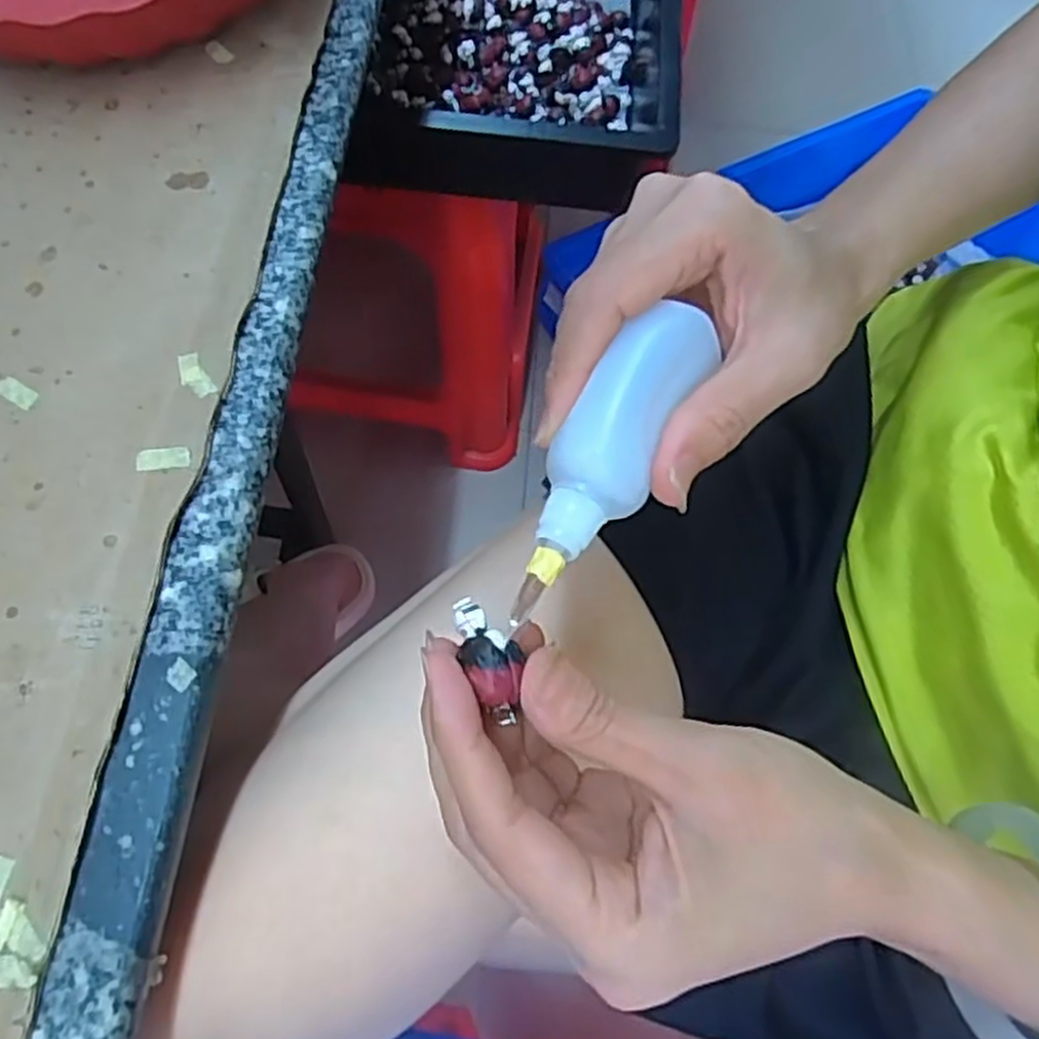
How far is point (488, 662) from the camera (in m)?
0.203
